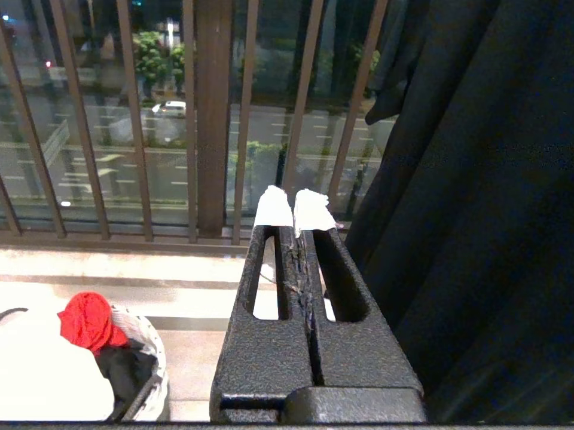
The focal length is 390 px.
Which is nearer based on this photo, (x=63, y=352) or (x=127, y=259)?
(x=63, y=352)

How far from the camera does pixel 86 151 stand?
0.988 m

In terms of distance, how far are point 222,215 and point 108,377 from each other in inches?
20.11

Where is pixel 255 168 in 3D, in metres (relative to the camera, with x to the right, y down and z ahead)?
(-0.087, -0.127, 1.046)

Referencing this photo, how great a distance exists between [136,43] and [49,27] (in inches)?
7.27

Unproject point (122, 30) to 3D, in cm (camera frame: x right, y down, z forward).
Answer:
(-35.9, -40.3, 81.9)

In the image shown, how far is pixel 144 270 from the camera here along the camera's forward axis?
1.141 meters

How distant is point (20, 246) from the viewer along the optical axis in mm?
1128

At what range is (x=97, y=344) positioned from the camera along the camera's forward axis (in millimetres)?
810

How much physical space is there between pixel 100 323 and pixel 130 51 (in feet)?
2.040

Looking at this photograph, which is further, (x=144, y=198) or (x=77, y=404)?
(x=144, y=198)

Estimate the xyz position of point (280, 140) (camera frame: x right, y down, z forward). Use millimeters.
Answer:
(-19, -194, 1009)

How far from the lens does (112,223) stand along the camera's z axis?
3.693ft

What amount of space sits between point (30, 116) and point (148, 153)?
0.298 meters

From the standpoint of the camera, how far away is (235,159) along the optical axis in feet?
3.377

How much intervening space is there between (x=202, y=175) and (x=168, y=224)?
226 mm

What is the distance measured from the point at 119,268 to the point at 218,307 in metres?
0.325

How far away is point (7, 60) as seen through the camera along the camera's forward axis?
0.833m

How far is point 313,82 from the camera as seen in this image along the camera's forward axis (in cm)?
92.4

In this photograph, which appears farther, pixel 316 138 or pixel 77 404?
pixel 316 138

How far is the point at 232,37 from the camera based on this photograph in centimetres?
84.1
